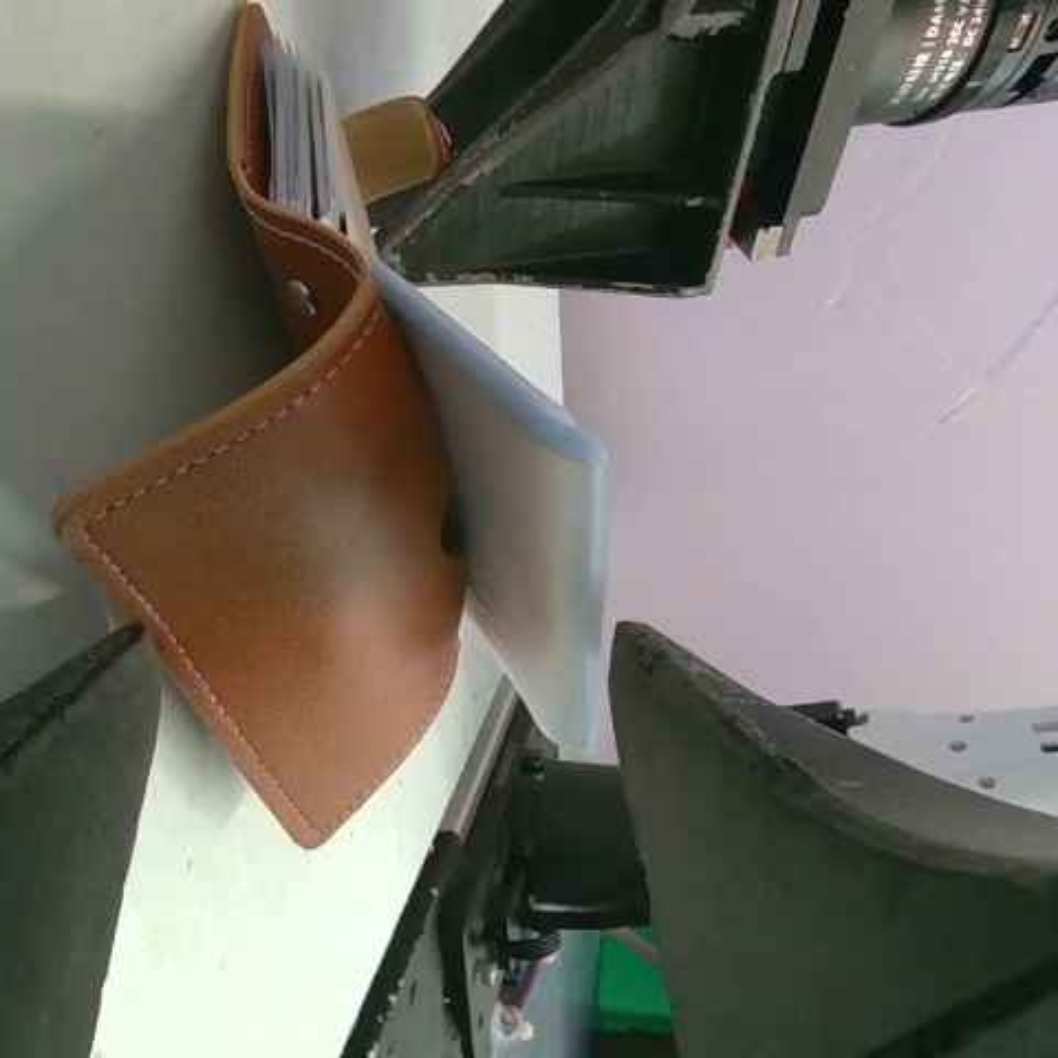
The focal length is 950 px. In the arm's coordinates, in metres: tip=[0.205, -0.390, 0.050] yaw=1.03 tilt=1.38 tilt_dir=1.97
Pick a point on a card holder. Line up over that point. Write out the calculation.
Card holder: pixel (261, 538)
Spot straight below the gripper: (289, 642)
Offset right in the picture ≈ -0.010 m
Offset up in the picture ≈ 0.017 m
Picture right, in the arm's axes = (cos(yaw), sin(yaw)) = (cos(1.03), sin(1.03)) = (0.515, 0.857)
Picture up, in the arm's axes = (-sin(yaw), cos(yaw)) = (-0.857, 0.515)
Move = offset right * picture right + offset up * picture up = -0.010 * (0.515, 0.857) + 0.017 * (-0.857, 0.515) = (-0.020, 0.000) m
New position = tip + move = (0.205, -0.390) + (-0.020, 0.000) = (0.185, -0.390) m
Distance to move = sqrt((-0.020)^2 + 0.000^2) = 0.02000 m
Lined up to begin with (within 0.02 m)? 0.02000 >= 0.02, so no
